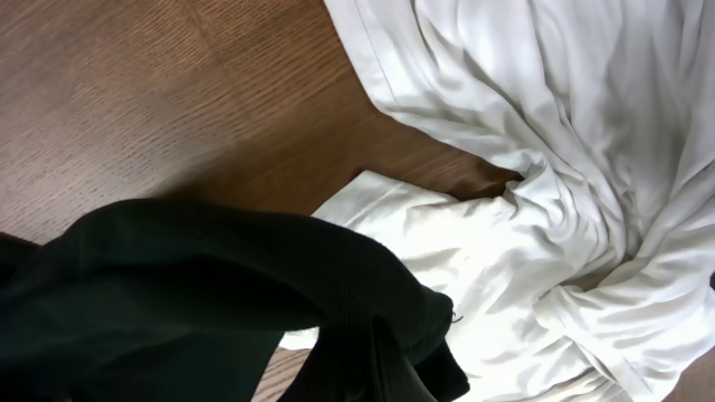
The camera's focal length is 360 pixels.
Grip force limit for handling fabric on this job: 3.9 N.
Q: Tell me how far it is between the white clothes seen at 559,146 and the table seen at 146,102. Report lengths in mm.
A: 262
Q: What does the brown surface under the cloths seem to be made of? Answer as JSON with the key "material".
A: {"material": "wood or a wood-look finish"}
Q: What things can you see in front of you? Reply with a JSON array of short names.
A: ["white cloth", "dark cloth", "brown wood-grain surface"]
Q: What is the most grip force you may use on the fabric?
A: The grip force limit for fabric is 3.9 N.
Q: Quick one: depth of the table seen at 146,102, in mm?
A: 237
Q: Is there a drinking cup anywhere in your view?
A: No, there isn't.
